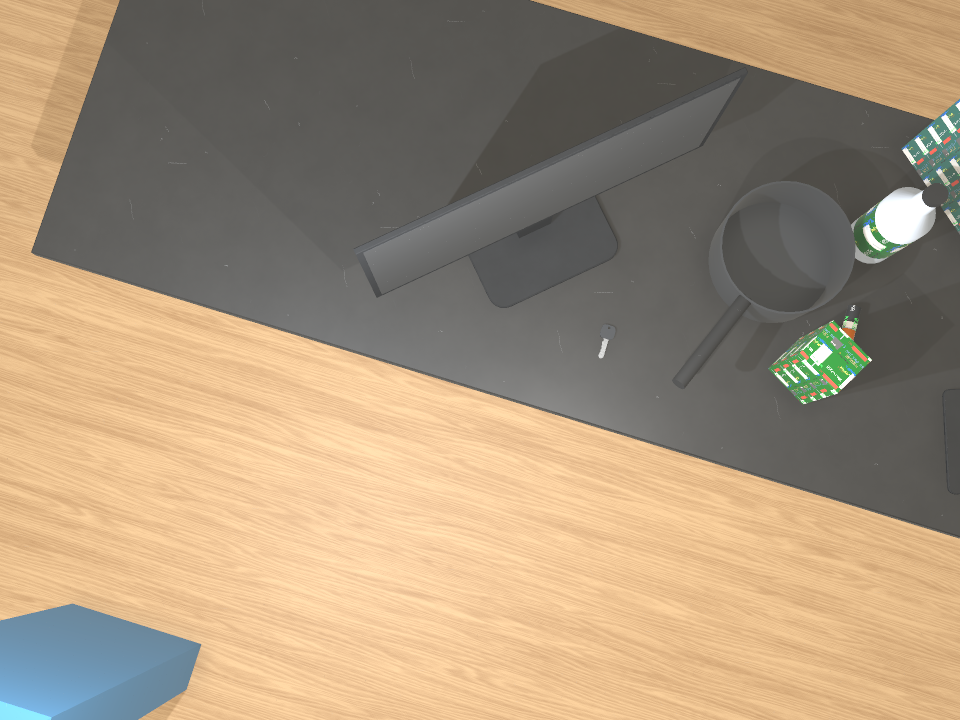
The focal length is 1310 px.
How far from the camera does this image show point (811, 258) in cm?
203.8

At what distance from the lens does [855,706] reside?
2683 millimetres

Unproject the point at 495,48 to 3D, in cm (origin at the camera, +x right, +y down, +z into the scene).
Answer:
(2.5, -49.6, 208.0)

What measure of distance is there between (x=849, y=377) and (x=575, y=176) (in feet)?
1.58

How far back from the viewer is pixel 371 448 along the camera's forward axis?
274.2cm

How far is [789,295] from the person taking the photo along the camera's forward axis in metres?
2.03

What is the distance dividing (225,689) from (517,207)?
4.608ft

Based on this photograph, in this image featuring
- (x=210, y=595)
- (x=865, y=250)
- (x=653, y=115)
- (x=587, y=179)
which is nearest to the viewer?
(x=653, y=115)

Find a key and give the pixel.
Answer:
[606,337]

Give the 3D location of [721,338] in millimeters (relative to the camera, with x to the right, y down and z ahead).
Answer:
(352, -31, 1902)

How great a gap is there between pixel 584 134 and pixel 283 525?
3.678 feet

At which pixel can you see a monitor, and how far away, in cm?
(541, 197), 176.5 cm

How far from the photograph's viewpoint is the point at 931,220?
72.33 inches

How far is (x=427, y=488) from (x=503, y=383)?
0.76 metres

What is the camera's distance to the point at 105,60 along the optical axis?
2077 mm

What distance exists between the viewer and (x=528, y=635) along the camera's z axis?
8.855ft

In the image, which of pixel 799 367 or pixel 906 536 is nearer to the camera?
pixel 799 367

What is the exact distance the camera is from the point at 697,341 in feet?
6.65

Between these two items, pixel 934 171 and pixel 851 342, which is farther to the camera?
pixel 934 171
